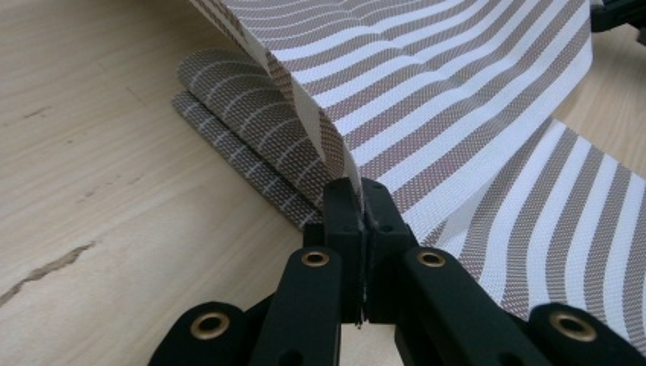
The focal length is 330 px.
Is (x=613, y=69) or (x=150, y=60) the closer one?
(x=150, y=60)

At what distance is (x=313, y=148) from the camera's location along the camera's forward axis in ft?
0.505

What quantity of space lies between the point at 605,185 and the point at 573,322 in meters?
0.243

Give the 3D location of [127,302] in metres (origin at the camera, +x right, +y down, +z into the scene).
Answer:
(-0.080, 0.048, 0.133)

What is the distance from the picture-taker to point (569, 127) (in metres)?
0.270

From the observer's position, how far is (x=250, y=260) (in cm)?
15.4

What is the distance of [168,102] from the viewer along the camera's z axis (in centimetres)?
19.1

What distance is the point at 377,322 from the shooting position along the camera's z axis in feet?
0.271

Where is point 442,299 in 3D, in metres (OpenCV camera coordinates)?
(0.022, 0.021, 0.060)

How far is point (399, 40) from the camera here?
273 millimetres

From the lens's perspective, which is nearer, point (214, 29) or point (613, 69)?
point (214, 29)

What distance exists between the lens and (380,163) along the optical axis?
0.172m

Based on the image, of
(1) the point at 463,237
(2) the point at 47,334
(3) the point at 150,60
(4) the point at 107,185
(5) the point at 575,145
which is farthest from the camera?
(5) the point at 575,145

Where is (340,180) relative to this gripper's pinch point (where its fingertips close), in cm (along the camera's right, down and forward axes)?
(-0.3, -0.8, 0.3)

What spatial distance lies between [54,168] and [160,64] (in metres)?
0.088

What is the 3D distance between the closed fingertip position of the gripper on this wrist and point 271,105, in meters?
0.075

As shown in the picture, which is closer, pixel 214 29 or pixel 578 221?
pixel 578 221

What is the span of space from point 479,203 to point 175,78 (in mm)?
196

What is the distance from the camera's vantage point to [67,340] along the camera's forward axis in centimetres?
12.2

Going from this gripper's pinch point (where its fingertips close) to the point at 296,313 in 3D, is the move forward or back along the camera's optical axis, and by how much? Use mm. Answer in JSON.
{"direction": "back", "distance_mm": 58}

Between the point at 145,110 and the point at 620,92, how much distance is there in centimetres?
41.8

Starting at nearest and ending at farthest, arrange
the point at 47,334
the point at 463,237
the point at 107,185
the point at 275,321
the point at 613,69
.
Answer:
the point at 275,321 → the point at 47,334 → the point at 107,185 → the point at 463,237 → the point at 613,69

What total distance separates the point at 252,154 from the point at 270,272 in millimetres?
60

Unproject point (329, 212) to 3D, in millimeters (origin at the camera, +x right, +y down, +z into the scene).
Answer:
(2, 8, 88)

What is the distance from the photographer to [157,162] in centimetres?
16.9

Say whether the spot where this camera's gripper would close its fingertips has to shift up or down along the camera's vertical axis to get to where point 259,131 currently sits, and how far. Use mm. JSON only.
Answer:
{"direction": "up", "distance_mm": 32}

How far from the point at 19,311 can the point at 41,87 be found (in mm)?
120
